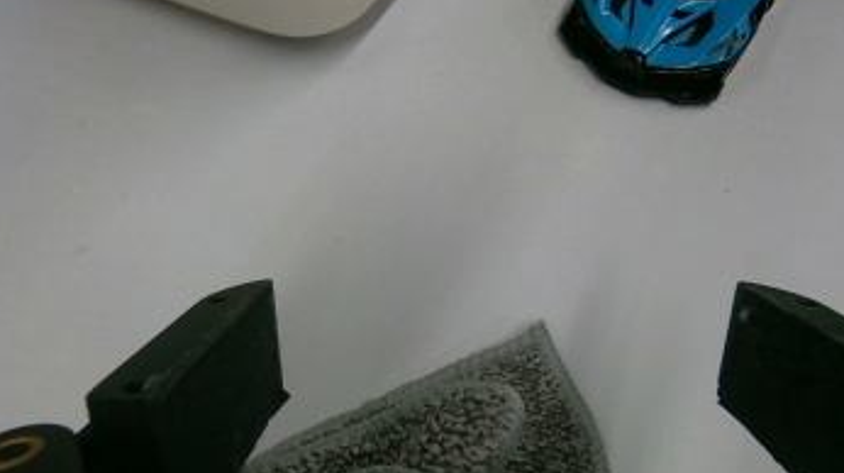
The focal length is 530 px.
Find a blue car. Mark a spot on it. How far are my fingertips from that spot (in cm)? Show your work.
Where the fingertips would meet: pixel (499, 305), depth ~ 11.4 cm
Blue car: pixel (669, 25), depth ~ 19.3 cm
Forward = object depth - fingertip depth = 19.3 - 11.4 = 7.9 cm
Right of the fingertips ~ 6.9 cm
Down from the fingertips ~ -9.7 cm
Total distance = sqrt(forward**2 + right**2 + down**2) = sqrt(7.9**2 + 6.9**2 + (-9.7)**2) = 14.3 cm
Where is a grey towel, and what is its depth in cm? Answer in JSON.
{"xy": [474, 464], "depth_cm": 10.4}
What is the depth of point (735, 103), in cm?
20.5
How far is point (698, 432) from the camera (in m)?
0.152
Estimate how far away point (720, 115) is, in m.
0.202
